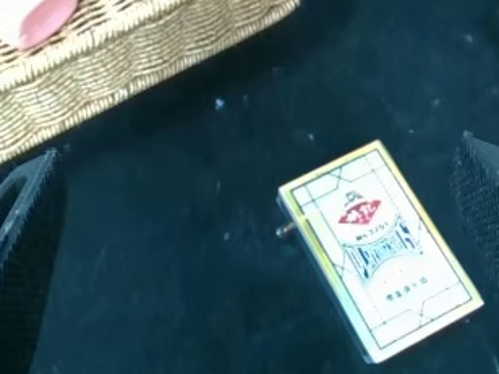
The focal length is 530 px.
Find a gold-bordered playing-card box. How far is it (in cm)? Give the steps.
Pixel: (400, 285)
Endpoints: (333, 162), (427, 336)
Span in pixels = sqrt((427 - 333)^2 + (336 - 162)^2) = 198 px
Physical span: about 9.6 cm
Depth = focal length * physical span / span in pixels = 530 * 9.6 / 198 = 25.7 cm
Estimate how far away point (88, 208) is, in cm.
28.8
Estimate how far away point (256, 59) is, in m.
0.317
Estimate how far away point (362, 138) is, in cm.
29.9
